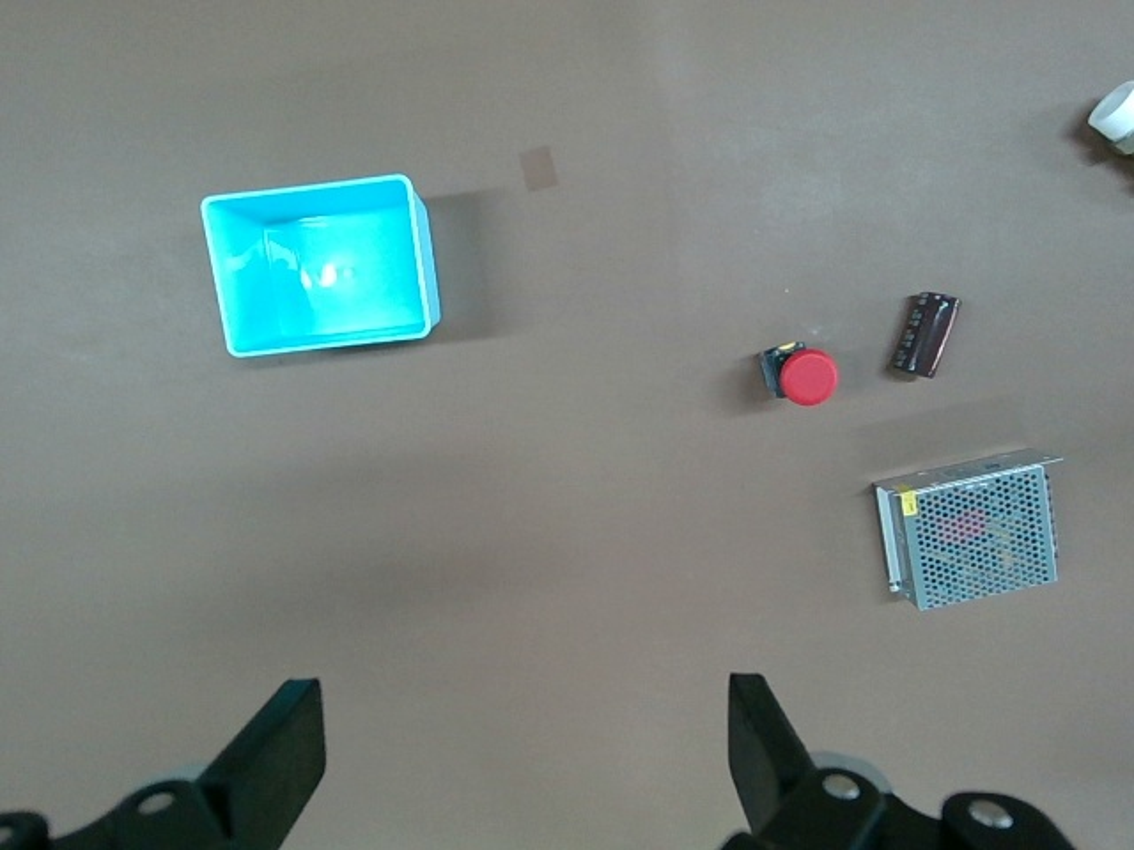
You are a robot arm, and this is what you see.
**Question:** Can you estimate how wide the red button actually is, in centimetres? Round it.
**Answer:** 4 centimeters.

